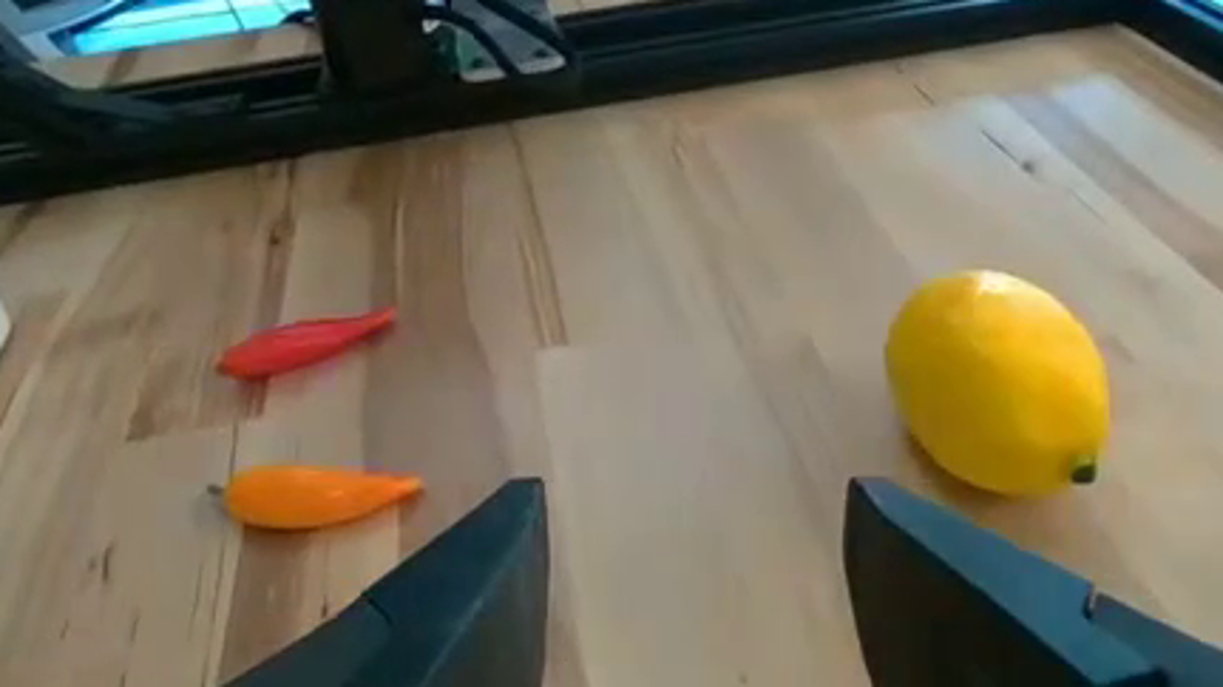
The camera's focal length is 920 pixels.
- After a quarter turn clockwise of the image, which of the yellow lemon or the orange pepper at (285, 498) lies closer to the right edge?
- the yellow lemon
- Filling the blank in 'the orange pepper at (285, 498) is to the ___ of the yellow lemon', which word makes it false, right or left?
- right
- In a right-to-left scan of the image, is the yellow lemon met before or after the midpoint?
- before
